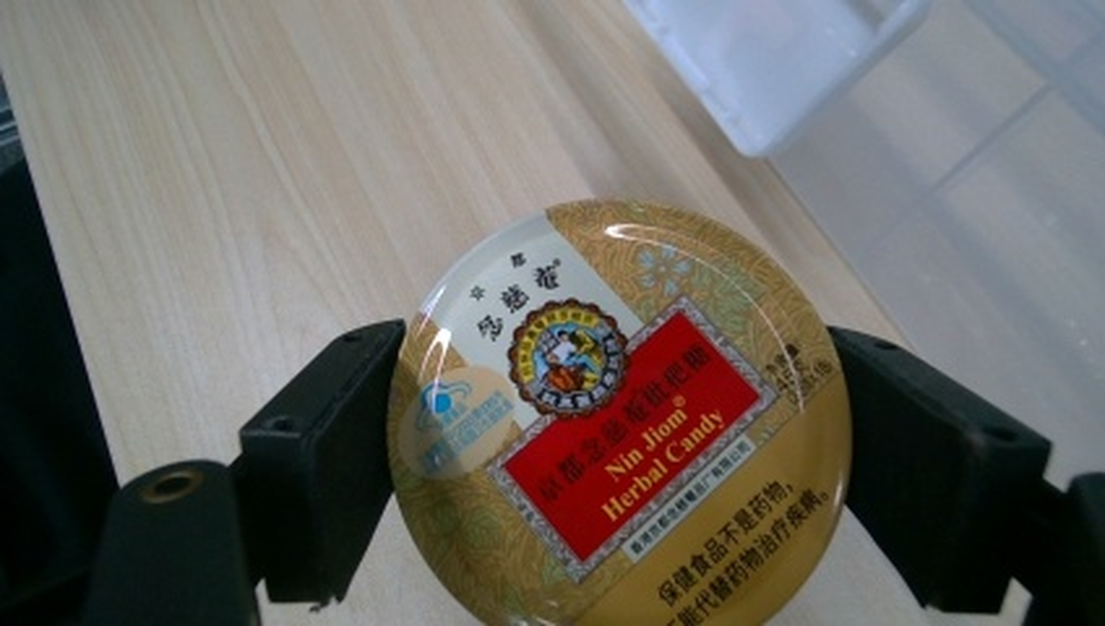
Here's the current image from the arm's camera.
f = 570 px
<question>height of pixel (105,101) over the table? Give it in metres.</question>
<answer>Its height is 0.000m.</answer>
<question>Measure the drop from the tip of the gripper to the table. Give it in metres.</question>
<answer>The drop is 0.069m.</answer>
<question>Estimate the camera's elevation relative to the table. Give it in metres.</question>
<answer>The camera is at 0.177m.</answer>
